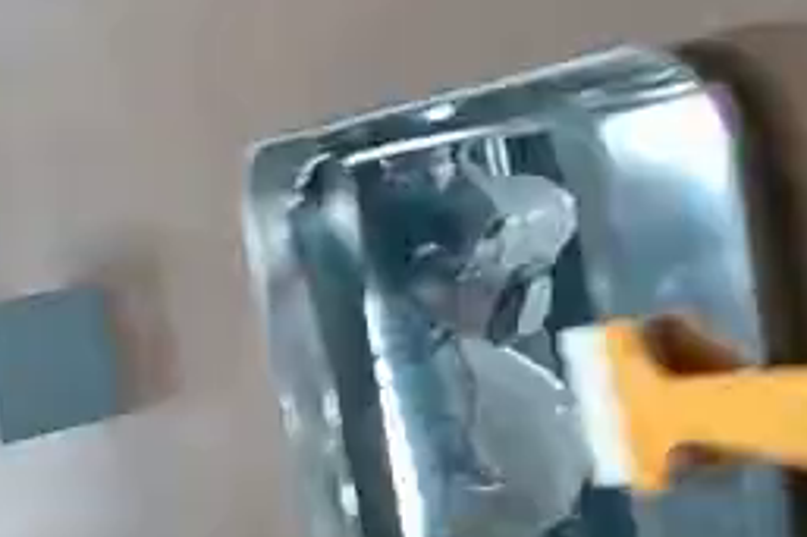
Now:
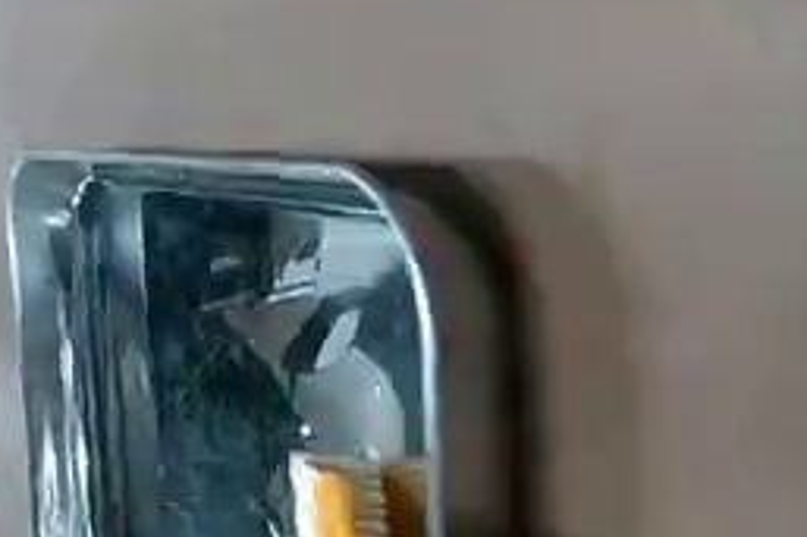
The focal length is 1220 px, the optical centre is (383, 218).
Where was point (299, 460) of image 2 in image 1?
[567, 334]
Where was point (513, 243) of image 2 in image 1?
[768, 89]
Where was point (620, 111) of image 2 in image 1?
out of view
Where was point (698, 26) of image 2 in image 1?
out of view
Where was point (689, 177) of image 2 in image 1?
out of view
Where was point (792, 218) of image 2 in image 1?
out of view
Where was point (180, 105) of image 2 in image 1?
[409, 72]
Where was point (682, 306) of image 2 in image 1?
out of view
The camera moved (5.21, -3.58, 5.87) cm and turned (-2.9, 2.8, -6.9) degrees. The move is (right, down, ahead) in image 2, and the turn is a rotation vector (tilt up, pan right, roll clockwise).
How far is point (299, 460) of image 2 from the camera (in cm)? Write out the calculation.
In image 1: (567, 334)
Lens distortion: small
With the camera's turn undone = (567, 334) rotated by (2.9, -2.8, 6.9) degrees = (495, 289)
Parallax in x = 495 − 299 = 196 px
Pixels from centre = 495 − 383 = 112 px
Depth = (focal length × move right − pixels from centre × move ahead) ÷ parallax = (1220 × 5.21 − 112 × 5.87) ÷ 196 = (6356.2 − 657.44) ÷ 196 = 5698.76 ÷ 196 = 29.1 cm
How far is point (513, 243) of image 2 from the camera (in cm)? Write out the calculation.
In image 1: (768, 89)
Lens distortion: small
With the camera's turn undone = (768, 89) rotated by (2.9, -2.8, 6.9) degrees = (722, 72)
Parallax in x = 722 − 513 = 209 px
Pixels from centre = 722 − 383 = 339 px
Depth = (focal length × move right − pixels from centre × move ahead) ÷ parallax = (1220 × 5.21 − 339 × 5.87) ÷ 209 = (6356.2 − 1989.93) ÷ 209 = 4366.27 ÷ 209 = 20.9 cm
